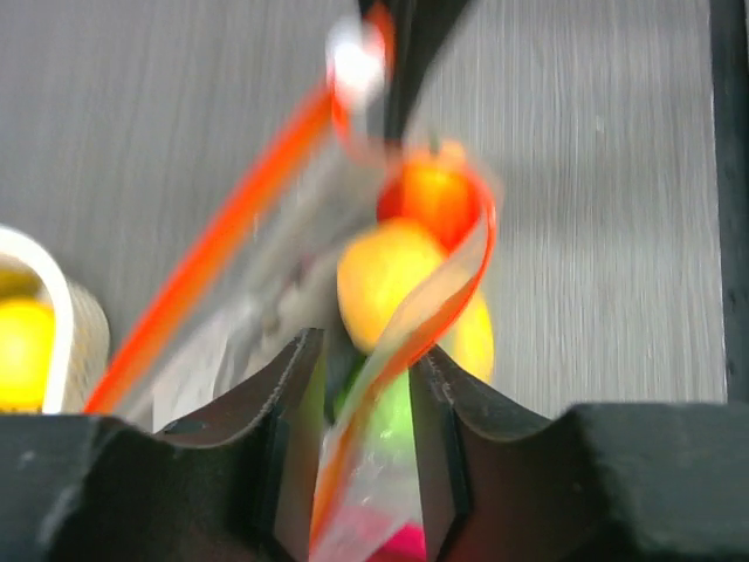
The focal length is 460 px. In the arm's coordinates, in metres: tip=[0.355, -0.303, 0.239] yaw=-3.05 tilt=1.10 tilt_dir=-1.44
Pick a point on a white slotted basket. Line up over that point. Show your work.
White slotted basket: pixel (82, 328)
Going straight down, the gripper lands at: (392, 366)
Gap right in the picture ≈ -0.215 m
Gap up in the picture ≈ 0.025 m
Picture right, in the arm's axes = (cos(yaw), sin(yaw)) = (cos(-3.05), sin(-3.05)) = (-0.996, -0.091)
Picture up, in the arm's axes = (-sin(yaw), cos(yaw)) = (0.091, -0.996)
Move = gap right * picture right + gap up * picture up = -0.215 * (-0.996, -0.091) + 0.025 * (0.091, -0.996) = (0.216, -0.005) m
Goal = tip + move = (0.355, -0.303) + (0.216, -0.005) = (0.571, -0.308) m
Distance to move = sqrt(0.216^2 + (-0.005)^2) = 0.216 m
Lined up already (within 0.02 m)? 0.216 >= 0.02, so no
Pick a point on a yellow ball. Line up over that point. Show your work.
Yellow ball: pixel (27, 319)
Going straight down, the gripper lands at: (392, 366)
Gap right in the picture ≈ -0.246 m
Gap up in the picture ≈ 0.031 m
Picture right, in the arm's axes = (cos(yaw), sin(yaw)) = (cos(-3.05), sin(-3.05)) = (-0.996, -0.091)
Picture up, in the arm's axes = (-sin(yaw), cos(yaw)) = (0.091, -0.996)
Move = gap right * picture right + gap up * picture up = -0.246 * (-0.996, -0.091) + 0.031 * (0.091, -0.996) = (0.248, -0.008) m
Goal = tip + move = (0.355, -0.303) + (0.248, -0.008) = (0.603, -0.311) m
Distance to move = sqrt(0.248^2 + (-0.008)^2) = 0.248 m
Lined up already (within 0.02 m)? 0.248 >= 0.02, so no
